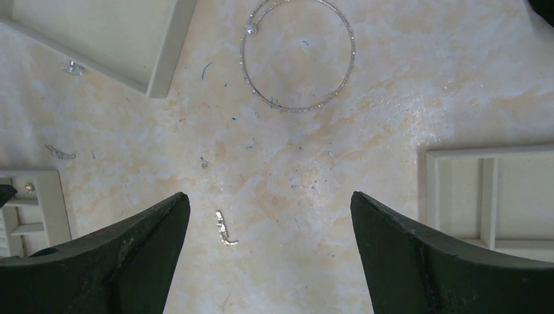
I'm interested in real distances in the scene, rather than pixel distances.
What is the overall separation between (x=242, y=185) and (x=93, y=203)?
0.696ft

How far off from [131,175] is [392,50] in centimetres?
31.8

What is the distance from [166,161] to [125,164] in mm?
59

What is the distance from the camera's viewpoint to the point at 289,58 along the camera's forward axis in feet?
0.895

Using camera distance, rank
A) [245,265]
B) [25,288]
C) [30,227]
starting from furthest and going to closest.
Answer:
[30,227]
[245,265]
[25,288]

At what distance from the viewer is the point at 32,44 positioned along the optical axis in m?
0.344

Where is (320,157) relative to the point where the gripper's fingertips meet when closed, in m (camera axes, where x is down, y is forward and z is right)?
(-0.022, 0.133, 0.047)

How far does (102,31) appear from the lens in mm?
316

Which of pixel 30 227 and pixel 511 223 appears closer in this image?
pixel 511 223

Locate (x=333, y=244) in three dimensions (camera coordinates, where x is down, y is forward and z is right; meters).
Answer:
(0.090, 0.295, 0.059)

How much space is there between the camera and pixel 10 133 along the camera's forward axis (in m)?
0.380

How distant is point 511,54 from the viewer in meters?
0.228

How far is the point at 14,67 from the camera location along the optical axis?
35.7 centimetres

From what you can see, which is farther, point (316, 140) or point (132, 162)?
point (132, 162)

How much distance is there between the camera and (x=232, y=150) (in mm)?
304

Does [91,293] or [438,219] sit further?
[438,219]

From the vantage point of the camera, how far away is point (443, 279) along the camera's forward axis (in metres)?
0.068

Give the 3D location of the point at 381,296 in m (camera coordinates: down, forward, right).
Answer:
(0.053, 0.108, 0.040)

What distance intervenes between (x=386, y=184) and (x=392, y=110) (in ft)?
0.232

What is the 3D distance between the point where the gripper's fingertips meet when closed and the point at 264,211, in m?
0.163

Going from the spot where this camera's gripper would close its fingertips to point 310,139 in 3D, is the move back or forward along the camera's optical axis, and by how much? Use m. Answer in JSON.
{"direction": "forward", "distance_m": 0.132}

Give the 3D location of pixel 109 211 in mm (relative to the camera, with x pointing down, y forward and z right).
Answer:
(68, 362, -217)

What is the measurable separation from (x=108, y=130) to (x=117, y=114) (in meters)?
0.025

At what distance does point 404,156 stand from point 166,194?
265 millimetres

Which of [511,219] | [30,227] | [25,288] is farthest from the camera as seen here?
[30,227]

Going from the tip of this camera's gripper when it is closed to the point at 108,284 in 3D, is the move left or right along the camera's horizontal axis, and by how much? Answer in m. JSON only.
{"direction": "left", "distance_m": 0.042}

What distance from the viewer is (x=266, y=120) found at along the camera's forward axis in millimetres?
289
